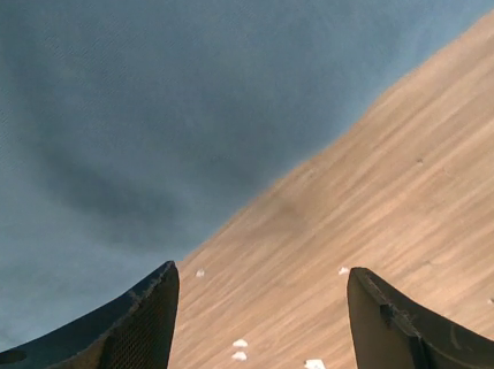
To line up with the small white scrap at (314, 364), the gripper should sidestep right.
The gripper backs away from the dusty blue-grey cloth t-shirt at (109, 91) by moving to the right.
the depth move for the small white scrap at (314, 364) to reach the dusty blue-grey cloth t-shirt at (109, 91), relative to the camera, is closer
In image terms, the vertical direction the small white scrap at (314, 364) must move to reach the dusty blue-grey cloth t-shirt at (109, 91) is up.
